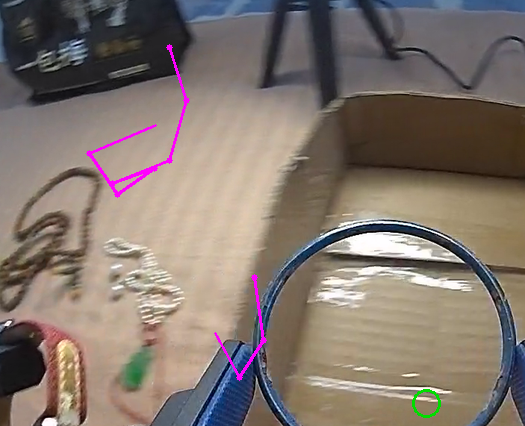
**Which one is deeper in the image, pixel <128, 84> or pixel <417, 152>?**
pixel <128, 84>

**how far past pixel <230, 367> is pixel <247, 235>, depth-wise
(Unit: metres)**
0.219

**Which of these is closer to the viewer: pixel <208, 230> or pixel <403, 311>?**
pixel <403, 311>

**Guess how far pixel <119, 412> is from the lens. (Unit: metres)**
0.269

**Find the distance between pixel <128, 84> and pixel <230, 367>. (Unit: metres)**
0.469

